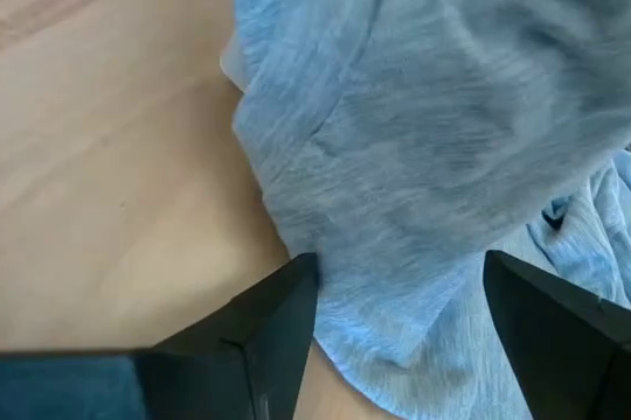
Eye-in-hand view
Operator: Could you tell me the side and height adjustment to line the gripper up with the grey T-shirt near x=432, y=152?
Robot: Move the gripper 1 centimetre right and 4 centimetres up.
